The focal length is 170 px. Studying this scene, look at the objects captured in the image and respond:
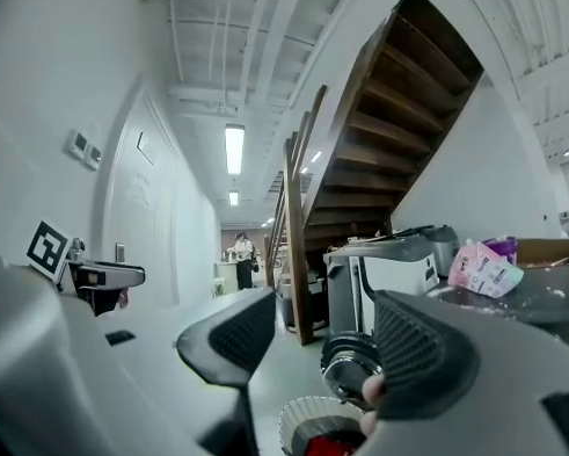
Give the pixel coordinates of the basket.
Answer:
(294, 429)

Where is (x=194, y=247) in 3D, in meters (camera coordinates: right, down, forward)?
(-1.439, 0.326, 2.749)

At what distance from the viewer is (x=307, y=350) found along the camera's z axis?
1629mm

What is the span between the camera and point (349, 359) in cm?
62.2

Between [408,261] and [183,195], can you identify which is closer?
[408,261]

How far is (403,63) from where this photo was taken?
68.7 cm

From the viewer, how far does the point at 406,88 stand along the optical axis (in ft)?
2.910

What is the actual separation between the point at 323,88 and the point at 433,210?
5.477 ft

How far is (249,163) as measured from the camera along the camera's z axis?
122.25 inches

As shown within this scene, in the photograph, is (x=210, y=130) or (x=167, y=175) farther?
(x=210, y=130)

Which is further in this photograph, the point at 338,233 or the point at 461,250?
the point at 338,233

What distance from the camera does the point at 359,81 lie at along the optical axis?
81.1 cm

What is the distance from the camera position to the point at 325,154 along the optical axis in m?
1.306

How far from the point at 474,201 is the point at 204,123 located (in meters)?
3.191

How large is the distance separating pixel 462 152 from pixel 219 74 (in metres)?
2.305

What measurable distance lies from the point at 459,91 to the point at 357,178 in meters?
1.411

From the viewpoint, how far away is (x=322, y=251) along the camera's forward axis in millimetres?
2285

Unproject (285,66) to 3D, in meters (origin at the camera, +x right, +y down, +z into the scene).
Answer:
(-0.061, -1.380, 1.165)
